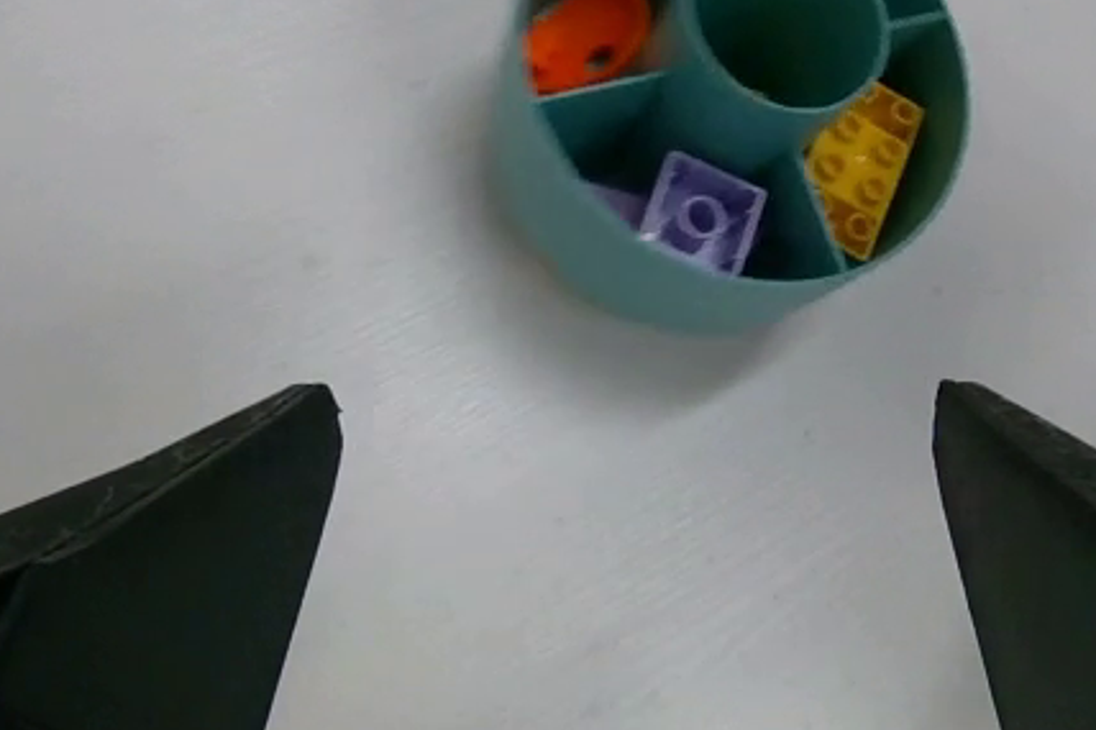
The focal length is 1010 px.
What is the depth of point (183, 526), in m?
0.105
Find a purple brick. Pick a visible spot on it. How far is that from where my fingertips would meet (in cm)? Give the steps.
Where the fingertips would meet: at (628, 405), depth ≈ 14.9 cm
Purple brick: at (702, 211), depth ≈ 31.7 cm
Forward = object depth − fingertip depth = 31.7 − 14.9 = 16.8 cm
Right of the fingertips ≈ 1.7 cm
Down from the fingertips ≈ -4.3 cm
Total distance = √(forward² + right² + down²) = √(16.8² + 1.7² + (-4.3)²) = 17.4 cm
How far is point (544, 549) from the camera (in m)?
0.350
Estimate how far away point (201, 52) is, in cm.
36.2
